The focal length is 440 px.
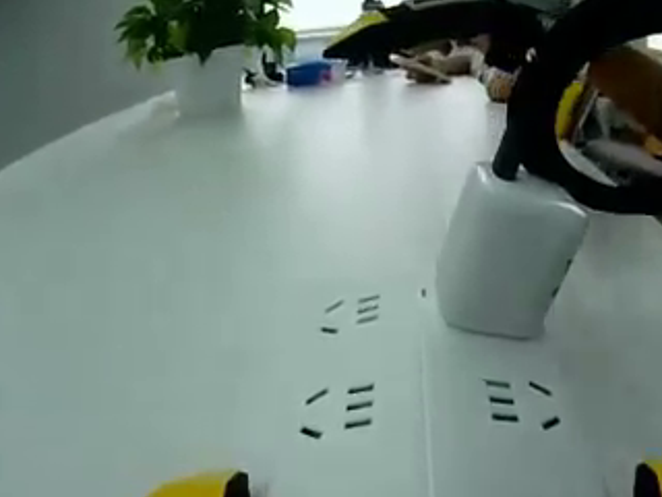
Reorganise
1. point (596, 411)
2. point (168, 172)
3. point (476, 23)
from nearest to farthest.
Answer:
1. point (596, 411)
2. point (476, 23)
3. point (168, 172)

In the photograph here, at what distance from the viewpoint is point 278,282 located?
0.24 metres

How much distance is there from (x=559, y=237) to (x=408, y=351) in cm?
6.0

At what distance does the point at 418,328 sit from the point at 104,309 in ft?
0.61

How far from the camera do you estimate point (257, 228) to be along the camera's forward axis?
0.995 ft

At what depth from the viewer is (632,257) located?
0.22m

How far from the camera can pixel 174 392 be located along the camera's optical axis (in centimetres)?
17.0

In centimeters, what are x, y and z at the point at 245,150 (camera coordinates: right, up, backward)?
(-10.4, 11.4, -50.3)

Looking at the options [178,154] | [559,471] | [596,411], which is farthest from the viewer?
[178,154]

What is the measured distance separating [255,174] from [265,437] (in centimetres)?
30.1

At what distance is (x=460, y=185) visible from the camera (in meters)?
0.34

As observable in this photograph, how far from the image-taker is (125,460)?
5.49 inches

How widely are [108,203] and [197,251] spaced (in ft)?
0.60

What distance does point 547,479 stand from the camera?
0.09 m

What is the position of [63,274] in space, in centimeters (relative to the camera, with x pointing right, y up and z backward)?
(-19.7, -1.5, -27.5)

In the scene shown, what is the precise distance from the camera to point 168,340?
7.96 inches

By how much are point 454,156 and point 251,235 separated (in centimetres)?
22.7

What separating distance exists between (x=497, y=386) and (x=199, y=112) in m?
0.82

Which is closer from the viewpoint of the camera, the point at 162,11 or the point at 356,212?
the point at 356,212

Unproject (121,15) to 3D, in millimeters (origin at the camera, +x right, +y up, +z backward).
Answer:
(-1248, 1273, -2005)

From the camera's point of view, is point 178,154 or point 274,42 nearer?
point 178,154

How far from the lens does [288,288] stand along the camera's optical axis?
232 mm

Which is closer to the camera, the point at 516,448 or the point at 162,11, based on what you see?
the point at 516,448
